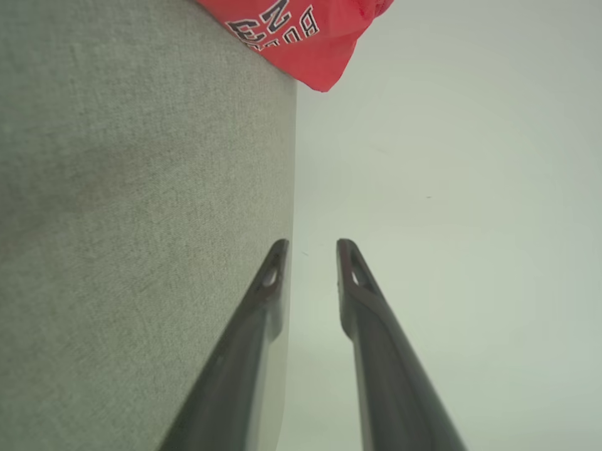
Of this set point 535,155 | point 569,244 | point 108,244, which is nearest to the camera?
point 108,244

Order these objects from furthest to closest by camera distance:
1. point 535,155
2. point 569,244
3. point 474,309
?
1. point 474,309
2. point 569,244
3. point 535,155

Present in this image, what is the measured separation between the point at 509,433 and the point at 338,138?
94.1cm

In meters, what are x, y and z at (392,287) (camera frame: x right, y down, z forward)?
(0.201, 0.137, 0.676)

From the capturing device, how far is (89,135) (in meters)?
0.091

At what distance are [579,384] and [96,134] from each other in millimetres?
1036

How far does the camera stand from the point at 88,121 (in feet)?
0.297

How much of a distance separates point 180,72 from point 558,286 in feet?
2.477

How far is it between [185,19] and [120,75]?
44 millimetres

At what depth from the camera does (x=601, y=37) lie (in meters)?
0.395

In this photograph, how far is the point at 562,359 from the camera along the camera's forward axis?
0.673 metres

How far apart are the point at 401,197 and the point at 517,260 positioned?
0.866 ft

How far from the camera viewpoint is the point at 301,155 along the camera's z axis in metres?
0.568

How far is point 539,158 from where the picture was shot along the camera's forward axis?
0.491 metres

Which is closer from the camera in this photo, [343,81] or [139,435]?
[139,435]

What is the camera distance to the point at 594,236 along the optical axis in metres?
0.534

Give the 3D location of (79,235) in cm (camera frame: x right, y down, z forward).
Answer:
(-7.0, 0.3, 9.6)

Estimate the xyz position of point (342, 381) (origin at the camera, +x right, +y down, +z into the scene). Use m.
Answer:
(0.116, 0.443, 0.871)

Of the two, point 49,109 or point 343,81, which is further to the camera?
point 343,81

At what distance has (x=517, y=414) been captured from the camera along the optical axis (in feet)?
2.574

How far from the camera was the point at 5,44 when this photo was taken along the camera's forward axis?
6.5cm

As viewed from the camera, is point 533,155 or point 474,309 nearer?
point 533,155

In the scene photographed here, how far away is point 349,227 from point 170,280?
1.657 feet
